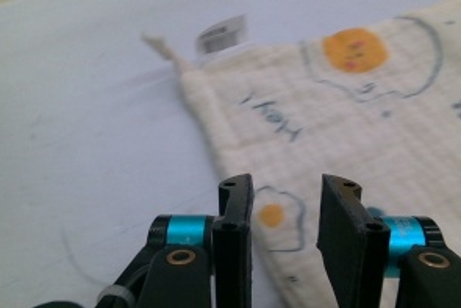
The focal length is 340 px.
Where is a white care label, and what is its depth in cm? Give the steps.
Pixel: (227, 35)
Edges: (197, 45), (246, 26)
Span in pixels = sqrt((246 - 197)^2 + (45 - 26)^2) = 53 px
Actual span: about 3.3 cm
Distance = focal length * actual span / span in pixels = 340 * 3.3 / 53 = 21.2 cm
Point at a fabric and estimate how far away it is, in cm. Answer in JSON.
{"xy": [422, 105], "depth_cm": 16.8}
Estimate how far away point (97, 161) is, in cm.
15.5
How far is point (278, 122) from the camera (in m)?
0.164
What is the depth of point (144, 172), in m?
0.151
